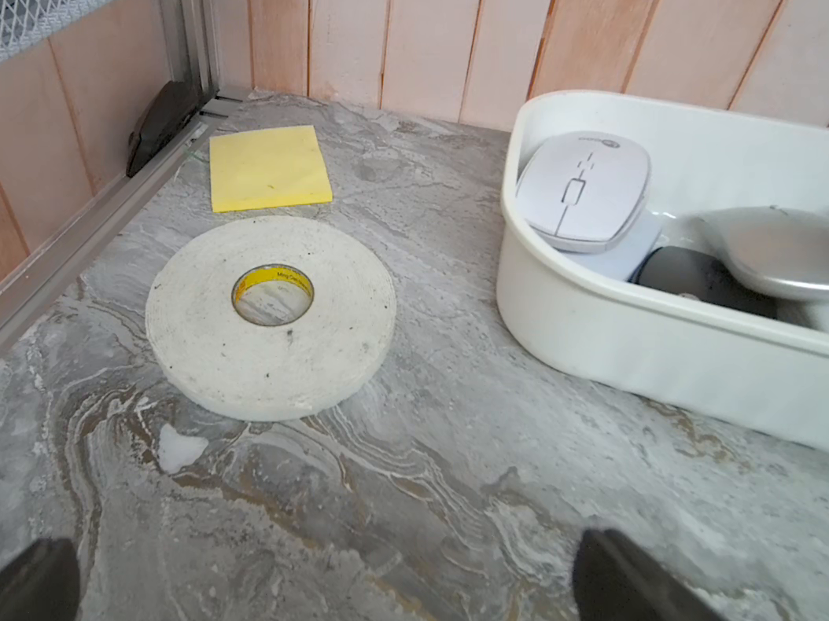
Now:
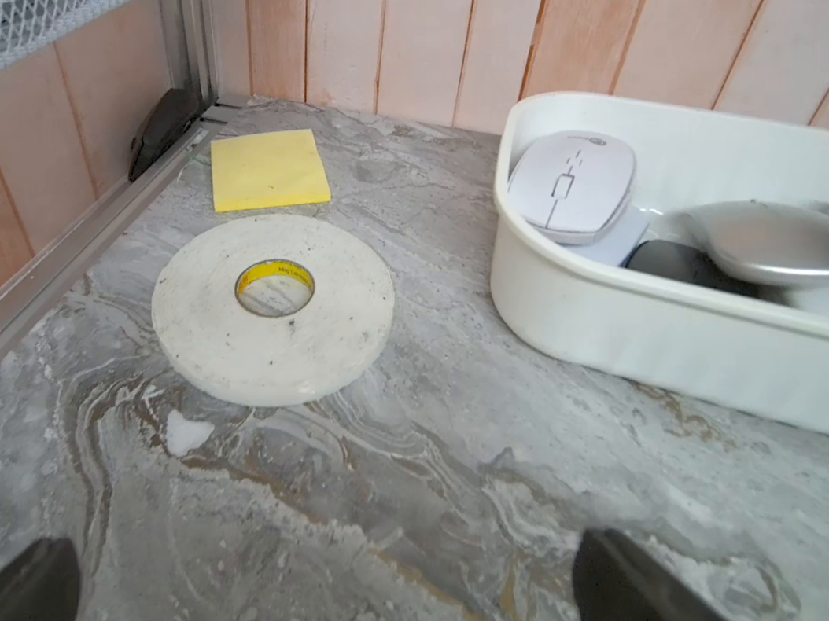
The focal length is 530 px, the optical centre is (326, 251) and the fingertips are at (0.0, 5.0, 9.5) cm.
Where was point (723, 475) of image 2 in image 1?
[737, 500]
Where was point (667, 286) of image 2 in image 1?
[679, 303]
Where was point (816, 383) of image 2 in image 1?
out of view
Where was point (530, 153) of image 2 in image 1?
[539, 155]
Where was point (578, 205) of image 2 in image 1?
[589, 212]
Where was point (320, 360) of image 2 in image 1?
[318, 372]
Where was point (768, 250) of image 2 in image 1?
[786, 262]
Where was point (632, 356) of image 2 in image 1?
[643, 373]
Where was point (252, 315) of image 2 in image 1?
[248, 324]
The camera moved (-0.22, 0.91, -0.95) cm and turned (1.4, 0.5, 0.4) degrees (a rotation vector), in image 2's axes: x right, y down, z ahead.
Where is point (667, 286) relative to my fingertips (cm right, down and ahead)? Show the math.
Match in image 1: (679, 303)
Lens distortion: small
Without the rotation = (679, 303) rotated by (-1.4, -0.5, -0.4) degrees = (674, 313)
Shift in y = 313 - 286 = 27 px
Pixels from centre = 313 - 251 = 62 px
Depth = (focal length * move down - pixels from centre * move ahead) / shift = (530 * 0.91 - 62 * (-0.95)) / 27 = (482.3 - (-58.9)) / 27 = 541.2 / 27 = 20.0 cm
Right of the camera = (x - centre x) * depth / focal length = (667 - 326) * 20.0 / 530 = 12.9 cm
Down from the camera = (y - centre y) * depth / focal length = (286 - 251) * 20.0 / 530 = 1.3 cm
Offset = (right, down, depth) - fingertips = (12.9, 1.3, 20.0) - (0.0, 5.0, 9.5) = (12.9, -3.7, 10.5) cm
Would closing now pinch that exact spot? no
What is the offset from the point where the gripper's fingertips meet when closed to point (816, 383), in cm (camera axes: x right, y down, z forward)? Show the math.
Match in image 1: out of view, so can't triangulate
Estimated depth ≈ 20.5 cm
Right of the camera ≈ 19.0 cm
Down from the camera ≈ 4.8 cm
Offset = (right, down, depth) - fingertips = (19.0, 4.8, 20.5) - (0.0, 5.0, 9.5) = (19.0, -0.2, 11.0) cm
Would closing now pinch that exact spot? no
